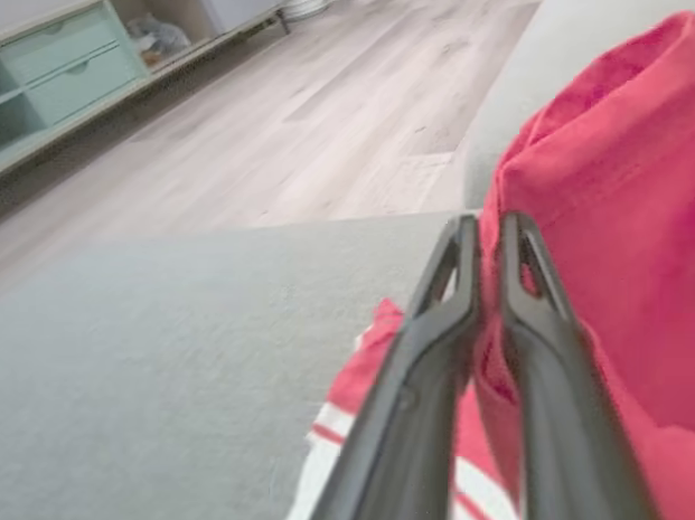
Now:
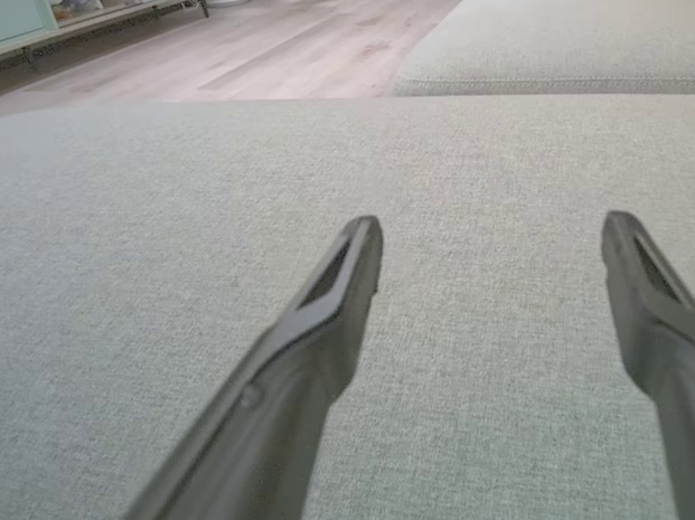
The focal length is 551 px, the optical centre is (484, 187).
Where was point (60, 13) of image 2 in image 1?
[151, 58]
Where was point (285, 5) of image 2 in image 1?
[361, 7]
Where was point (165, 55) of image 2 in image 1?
[251, 84]
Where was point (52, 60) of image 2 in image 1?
[152, 104]
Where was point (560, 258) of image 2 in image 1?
out of view
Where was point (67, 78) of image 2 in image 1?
[166, 123]
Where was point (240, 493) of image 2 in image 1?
on the gripper
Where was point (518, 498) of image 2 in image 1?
out of view
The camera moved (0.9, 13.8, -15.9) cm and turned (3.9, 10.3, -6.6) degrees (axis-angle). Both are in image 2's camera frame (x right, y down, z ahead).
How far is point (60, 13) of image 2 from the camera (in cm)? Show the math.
Match in image 1: (151, 58)
Lens distortion: too large to triangulate
Depth by eye ≈ 221.5 cm
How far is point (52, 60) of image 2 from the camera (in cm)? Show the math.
Match in image 1: (152, 104)
Lens distortion: too large to triangulate
Depth by eye ≈ 229.7 cm
